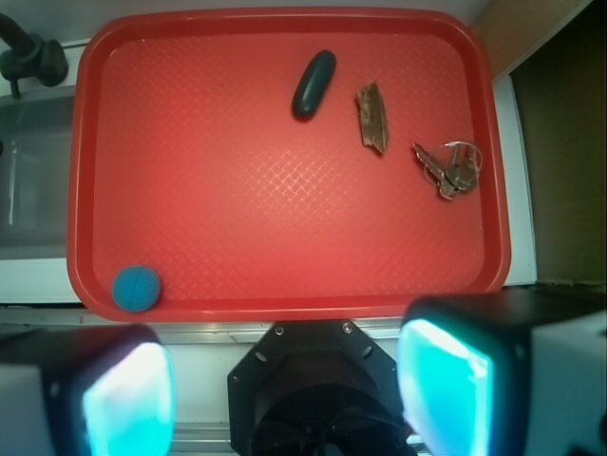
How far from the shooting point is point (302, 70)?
0.307 metres

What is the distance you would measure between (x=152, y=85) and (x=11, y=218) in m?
0.196

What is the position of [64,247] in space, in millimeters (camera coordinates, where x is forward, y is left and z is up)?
(292, 218, -15)

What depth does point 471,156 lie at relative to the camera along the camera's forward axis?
0.973ft

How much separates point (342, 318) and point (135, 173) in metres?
0.235

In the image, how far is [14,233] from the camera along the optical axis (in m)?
0.293

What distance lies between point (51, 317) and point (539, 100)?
1.706ft

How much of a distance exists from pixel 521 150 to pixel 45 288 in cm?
49.7

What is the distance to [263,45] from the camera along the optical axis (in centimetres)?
31.0

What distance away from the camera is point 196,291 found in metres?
0.287

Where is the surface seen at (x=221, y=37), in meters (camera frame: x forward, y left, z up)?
(0.310, 0.068, 0.199)

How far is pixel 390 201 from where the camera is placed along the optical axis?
29.5cm

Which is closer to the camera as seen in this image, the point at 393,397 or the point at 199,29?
the point at 393,397

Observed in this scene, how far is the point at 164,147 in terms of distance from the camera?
0.298 meters

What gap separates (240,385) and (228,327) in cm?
5.1

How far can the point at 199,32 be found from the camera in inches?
12.10

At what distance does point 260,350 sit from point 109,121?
0.862ft

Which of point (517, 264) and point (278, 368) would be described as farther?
point (517, 264)

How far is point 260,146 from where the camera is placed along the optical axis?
0.982ft

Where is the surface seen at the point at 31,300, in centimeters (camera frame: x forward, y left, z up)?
(28.7, 25.1, -6.7)
